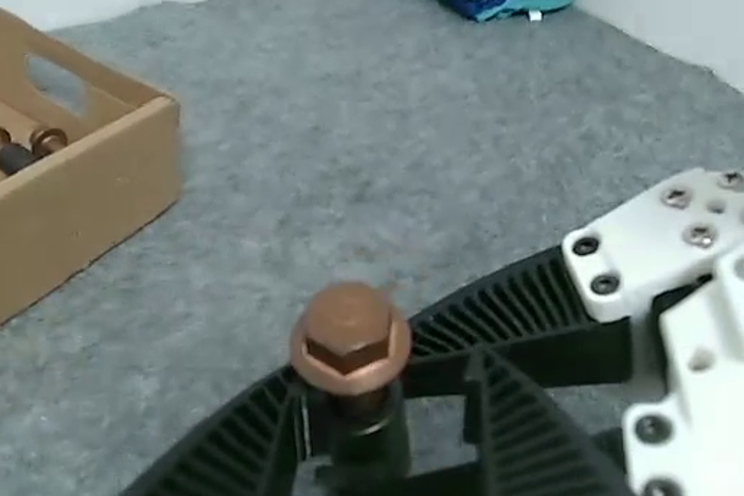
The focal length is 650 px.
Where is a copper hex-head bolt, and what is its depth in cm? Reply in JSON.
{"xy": [351, 338], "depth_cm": 10.9}
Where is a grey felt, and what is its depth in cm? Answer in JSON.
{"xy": [377, 137], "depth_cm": 45.4}
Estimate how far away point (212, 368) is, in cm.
29.9
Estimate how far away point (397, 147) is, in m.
0.450
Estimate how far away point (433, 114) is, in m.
0.491
